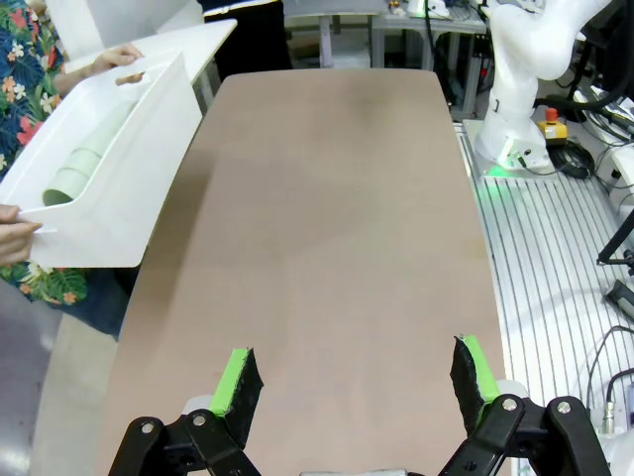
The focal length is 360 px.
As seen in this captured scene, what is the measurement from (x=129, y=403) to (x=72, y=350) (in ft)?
4.64

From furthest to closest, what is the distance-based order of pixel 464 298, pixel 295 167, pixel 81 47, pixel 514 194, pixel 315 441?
pixel 81 47 > pixel 514 194 > pixel 295 167 > pixel 464 298 > pixel 315 441

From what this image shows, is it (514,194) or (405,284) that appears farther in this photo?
(514,194)

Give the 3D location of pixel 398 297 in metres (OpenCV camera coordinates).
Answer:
(0.120, 0.079, 0.525)

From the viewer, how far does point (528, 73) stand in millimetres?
642

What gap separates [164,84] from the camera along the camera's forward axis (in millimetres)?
474

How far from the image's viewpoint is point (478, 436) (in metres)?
0.07

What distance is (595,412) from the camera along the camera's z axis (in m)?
0.46

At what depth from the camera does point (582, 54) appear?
183.7 cm

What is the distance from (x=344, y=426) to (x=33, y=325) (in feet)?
6.60

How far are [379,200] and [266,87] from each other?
0.50 m

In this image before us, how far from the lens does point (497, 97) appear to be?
0.75 m

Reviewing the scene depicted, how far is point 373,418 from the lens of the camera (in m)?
0.43

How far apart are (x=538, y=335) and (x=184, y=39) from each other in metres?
1.56

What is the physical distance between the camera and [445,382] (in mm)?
445

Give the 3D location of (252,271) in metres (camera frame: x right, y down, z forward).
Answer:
(-0.107, 0.042, 0.573)

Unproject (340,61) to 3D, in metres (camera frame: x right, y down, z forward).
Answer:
(0.118, -0.974, 1.750)

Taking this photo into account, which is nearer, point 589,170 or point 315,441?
point 315,441

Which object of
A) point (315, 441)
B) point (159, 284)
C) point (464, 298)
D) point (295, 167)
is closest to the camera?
point (315, 441)

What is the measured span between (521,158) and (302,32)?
247.4 centimetres

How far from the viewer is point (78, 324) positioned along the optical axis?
1.55m

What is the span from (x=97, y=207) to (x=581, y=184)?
3.571ft

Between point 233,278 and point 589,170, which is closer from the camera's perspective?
point 233,278
